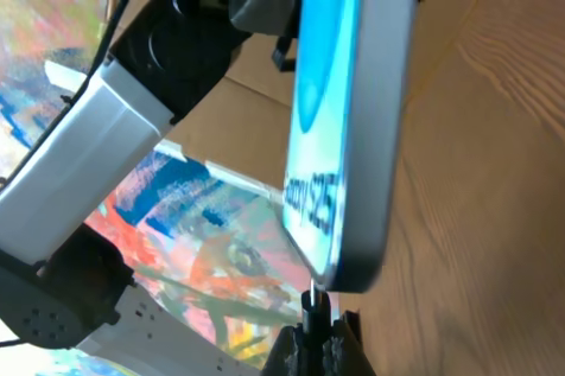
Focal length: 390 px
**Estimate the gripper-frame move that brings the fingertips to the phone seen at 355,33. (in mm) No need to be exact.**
right by 7mm, up by 71mm, back by 21mm

